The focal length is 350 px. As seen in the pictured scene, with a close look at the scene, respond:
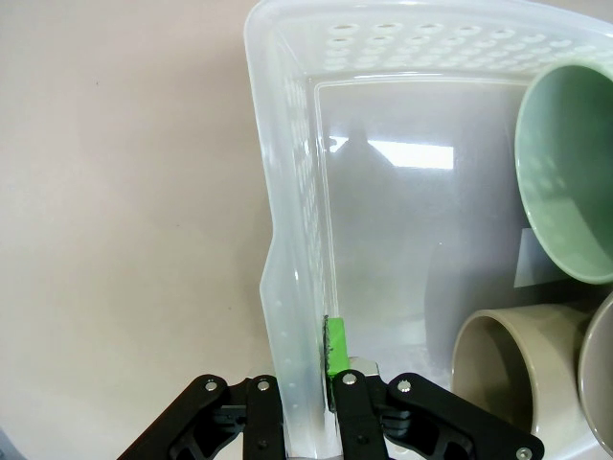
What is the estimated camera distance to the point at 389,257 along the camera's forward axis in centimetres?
17.4

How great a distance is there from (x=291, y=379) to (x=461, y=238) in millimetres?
119

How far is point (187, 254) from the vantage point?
177 mm

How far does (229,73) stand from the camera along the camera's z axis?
0.15 metres

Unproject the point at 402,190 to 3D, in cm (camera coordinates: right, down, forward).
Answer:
(4.7, -2.2, 16.3)

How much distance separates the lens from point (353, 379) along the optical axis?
101 millimetres

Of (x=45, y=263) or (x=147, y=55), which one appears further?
(x=45, y=263)

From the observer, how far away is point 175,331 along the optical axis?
0.638 ft

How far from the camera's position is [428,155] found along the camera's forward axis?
0.518 feet

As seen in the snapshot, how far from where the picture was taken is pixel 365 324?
0.613 feet

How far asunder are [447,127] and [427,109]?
14 millimetres

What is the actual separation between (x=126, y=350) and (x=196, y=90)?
0.17 metres

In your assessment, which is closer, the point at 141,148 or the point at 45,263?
the point at 141,148

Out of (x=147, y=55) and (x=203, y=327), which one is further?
(x=203, y=327)

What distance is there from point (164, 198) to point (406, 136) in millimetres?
124

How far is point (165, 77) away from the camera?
0.15 metres

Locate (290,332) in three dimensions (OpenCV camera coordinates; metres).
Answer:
(-0.004, 0.028, 0.097)

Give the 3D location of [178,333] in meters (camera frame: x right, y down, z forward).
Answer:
(-0.077, 0.059, 0.195)

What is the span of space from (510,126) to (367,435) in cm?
15.6

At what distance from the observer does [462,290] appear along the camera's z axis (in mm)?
178

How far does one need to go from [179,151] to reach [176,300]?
8.4 cm
